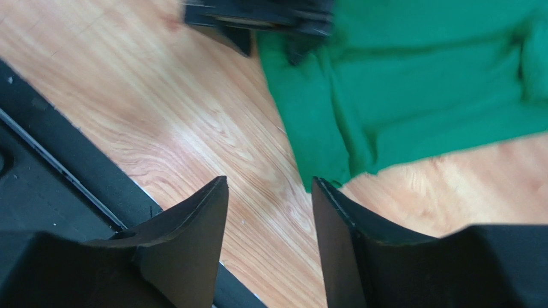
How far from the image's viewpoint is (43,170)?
0.218 metres

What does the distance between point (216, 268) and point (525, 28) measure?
1.132ft

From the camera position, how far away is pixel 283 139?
241mm

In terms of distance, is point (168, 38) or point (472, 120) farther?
point (472, 120)

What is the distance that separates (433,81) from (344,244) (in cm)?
23.2

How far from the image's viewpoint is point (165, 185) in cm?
23.0

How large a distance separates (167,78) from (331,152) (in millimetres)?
153

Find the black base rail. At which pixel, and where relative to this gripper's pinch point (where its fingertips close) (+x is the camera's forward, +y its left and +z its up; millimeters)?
(58, 173), offset (73, 172, 0)

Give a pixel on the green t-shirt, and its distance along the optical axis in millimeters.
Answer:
(412, 96), 251 millimeters

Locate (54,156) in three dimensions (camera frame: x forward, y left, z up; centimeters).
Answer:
(22.6, 17.9, -0.3)

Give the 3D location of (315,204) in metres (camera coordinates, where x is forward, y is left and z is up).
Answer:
(0.137, -0.022, -0.026)

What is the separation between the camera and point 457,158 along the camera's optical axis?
260mm

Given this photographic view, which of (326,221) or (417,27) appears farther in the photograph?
(417,27)

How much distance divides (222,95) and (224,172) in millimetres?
65

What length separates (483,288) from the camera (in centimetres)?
3.4

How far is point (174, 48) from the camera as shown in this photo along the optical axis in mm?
230

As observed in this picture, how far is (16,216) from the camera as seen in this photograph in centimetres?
21.3

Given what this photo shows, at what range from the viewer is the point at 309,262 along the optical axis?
244 millimetres

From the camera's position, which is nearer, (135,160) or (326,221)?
(326,221)
